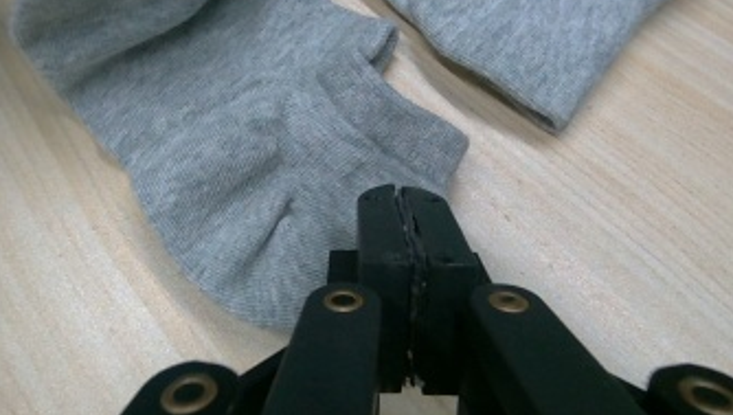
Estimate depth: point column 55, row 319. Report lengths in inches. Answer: 4.4
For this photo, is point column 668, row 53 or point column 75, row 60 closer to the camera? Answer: point column 75, row 60
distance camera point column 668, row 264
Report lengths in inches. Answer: 4.5
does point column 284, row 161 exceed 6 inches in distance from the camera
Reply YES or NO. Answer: NO.
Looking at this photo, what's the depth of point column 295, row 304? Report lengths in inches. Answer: 3.8
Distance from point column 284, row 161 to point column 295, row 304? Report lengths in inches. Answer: 1.3
